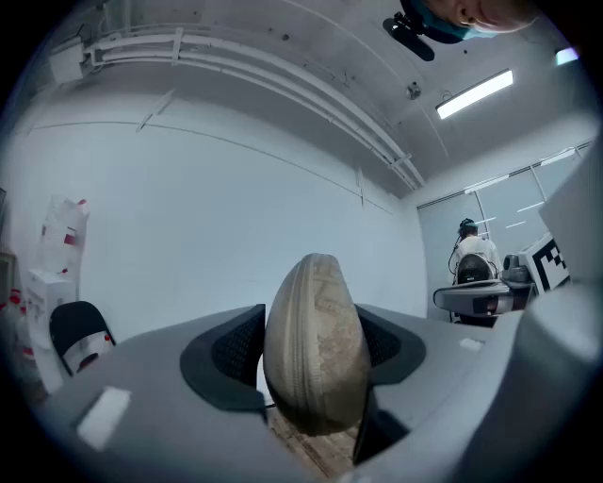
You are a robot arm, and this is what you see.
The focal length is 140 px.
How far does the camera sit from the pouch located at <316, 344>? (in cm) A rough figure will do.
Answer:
about 7 cm
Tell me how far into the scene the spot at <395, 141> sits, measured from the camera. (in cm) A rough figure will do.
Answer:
about 173 cm
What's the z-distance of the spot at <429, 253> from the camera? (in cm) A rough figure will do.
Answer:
about 193 cm
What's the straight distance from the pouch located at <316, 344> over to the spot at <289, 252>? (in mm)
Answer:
about 999 mm
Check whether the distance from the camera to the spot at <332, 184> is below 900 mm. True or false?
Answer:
false
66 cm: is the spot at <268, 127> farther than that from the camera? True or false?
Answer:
true
